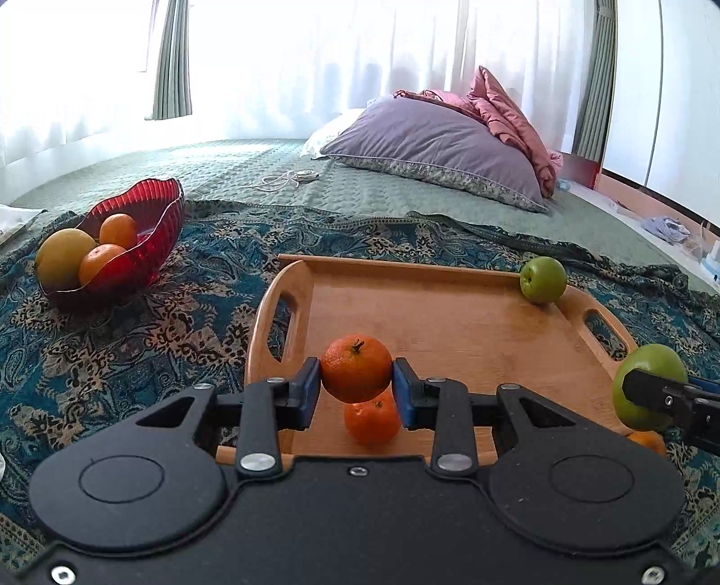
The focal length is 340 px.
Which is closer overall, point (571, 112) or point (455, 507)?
point (455, 507)

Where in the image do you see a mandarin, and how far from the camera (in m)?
(356, 367), 0.137 m

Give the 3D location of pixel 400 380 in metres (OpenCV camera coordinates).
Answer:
(0.015, 0.035, 0.119)

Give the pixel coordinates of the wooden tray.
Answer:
(450, 324)

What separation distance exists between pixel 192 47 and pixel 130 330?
5.304 ft

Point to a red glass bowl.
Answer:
(159, 238)

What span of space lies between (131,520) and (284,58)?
5.623 feet

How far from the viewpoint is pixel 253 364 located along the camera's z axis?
0.206m

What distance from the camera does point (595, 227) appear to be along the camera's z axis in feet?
2.483

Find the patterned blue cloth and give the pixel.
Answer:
(135, 338)

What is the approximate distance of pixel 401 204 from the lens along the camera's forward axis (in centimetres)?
67.3

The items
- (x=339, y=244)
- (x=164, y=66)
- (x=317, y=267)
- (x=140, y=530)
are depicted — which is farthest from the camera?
(x=164, y=66)

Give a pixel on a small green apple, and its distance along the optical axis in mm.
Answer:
(542,279), 339 mm

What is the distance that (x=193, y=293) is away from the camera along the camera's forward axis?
317mm

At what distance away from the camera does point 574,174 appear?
1521mm

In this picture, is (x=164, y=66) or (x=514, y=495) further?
(x=164, y=66)

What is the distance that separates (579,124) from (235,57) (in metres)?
1.804

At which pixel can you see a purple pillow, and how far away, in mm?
[432,149], 877 mm

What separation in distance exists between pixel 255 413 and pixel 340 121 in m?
1.180

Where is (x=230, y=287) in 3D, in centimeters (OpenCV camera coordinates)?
(-13.4, 0.4, 33.7)

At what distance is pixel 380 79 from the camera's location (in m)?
1.373

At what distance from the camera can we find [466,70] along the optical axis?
1301mm

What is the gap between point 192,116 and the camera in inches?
54.26
